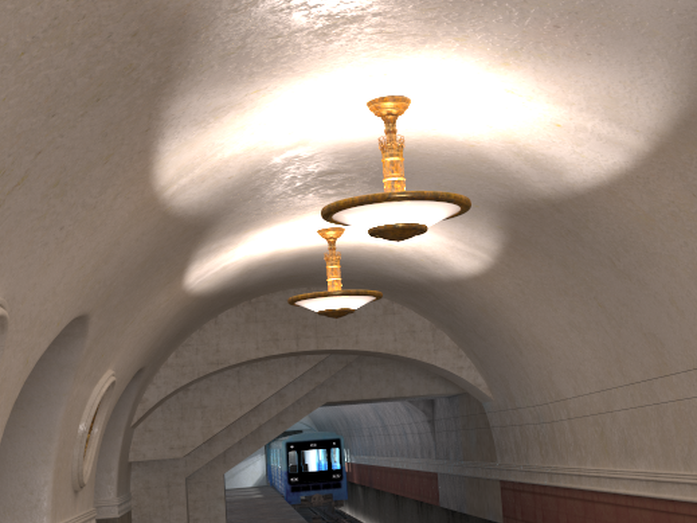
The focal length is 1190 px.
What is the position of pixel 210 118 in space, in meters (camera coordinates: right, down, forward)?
(-0.81, -0.84, 7.20)

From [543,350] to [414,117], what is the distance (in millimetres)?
5948

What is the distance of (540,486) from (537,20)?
10.3 metres

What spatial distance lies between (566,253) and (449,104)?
3071 millimetres

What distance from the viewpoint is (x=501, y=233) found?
11.4 m

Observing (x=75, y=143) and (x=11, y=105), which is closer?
(x=11, y=105)

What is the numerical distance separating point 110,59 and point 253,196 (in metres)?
4.90

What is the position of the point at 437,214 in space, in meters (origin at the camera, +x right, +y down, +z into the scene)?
(0.58, -0.31, 7.82)

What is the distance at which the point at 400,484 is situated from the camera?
29286 mm

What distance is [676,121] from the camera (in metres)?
7.19

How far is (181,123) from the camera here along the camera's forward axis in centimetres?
693

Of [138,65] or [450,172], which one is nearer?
[138,65]

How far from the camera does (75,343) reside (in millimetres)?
9879

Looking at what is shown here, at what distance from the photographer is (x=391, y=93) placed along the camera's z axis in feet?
26.0

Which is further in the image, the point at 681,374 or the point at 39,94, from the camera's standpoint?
the point at 681,374

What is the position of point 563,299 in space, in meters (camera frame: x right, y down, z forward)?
(2.18, 0.38, 11.93)

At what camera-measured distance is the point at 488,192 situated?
1033 cm

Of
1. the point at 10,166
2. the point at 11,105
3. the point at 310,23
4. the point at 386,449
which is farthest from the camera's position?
the point at 386,449

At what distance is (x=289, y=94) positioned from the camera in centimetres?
745

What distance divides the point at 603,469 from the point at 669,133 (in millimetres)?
6362

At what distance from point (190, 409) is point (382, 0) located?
41.2 feet

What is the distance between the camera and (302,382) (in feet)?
62.1

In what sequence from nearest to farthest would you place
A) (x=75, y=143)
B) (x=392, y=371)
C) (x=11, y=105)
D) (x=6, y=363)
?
(x=11, y=105) < (x=75, y=143) < (x=6, y=363) < (x=392, y=371)
